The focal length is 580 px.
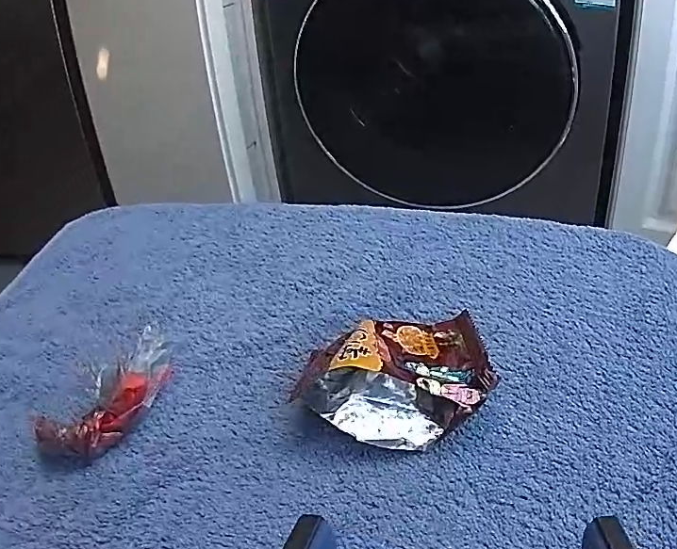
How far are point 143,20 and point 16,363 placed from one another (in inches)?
30.66

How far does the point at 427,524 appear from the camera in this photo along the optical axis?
0.833ft

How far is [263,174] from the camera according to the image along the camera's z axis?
1.207 meters

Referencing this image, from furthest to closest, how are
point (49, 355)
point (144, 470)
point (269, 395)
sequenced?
point (49, 355)
point (269, 395)
point (144, 470)

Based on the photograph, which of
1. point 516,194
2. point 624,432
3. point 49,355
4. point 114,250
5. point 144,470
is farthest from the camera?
point 516,194

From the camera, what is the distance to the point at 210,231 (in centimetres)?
51.6

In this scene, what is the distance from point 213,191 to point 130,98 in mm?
265

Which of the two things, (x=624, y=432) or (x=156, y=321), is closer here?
(x=624, y=432)

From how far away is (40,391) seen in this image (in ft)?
1.258

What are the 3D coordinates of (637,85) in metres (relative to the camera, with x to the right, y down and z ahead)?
(0.475, -0.339, 0.843)

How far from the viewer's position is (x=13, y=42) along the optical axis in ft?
3.754

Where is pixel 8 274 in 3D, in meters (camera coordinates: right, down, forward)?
(-1.039, -0.048, 1.606)

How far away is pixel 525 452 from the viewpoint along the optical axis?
27.8 centimetres

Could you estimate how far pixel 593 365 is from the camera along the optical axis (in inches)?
12.51

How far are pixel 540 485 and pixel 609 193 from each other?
0.856 m

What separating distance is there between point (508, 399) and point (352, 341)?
0.094 metres

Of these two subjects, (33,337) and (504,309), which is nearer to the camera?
(504,309)

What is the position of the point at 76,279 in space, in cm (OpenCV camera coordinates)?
(-24.3, -0.5, 50.0)

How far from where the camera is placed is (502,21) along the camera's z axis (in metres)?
0.828

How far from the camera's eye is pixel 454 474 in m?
0.274

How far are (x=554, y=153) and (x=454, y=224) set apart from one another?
55.0 centimetres

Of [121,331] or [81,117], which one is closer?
[121,331]

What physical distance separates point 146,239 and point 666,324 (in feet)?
1.454
